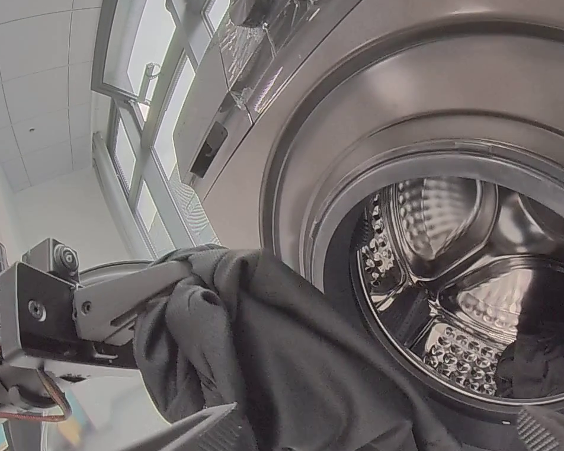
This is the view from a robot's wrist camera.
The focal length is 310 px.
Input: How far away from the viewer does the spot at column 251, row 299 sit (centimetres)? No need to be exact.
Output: The camera is 14 cm from the spot at column 251, row 299.
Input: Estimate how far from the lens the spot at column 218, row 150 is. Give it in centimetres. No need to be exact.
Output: The spot at column 218, row 150 sits about 36 cm away.
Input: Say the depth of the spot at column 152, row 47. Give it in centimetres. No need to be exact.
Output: It's roughly 217 cm from the lens.
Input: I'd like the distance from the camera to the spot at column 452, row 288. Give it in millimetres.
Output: Roughly 505 mm.
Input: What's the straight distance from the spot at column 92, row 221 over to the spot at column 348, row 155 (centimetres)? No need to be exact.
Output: About 428 cm apart.
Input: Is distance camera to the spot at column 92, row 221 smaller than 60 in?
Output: Nope.
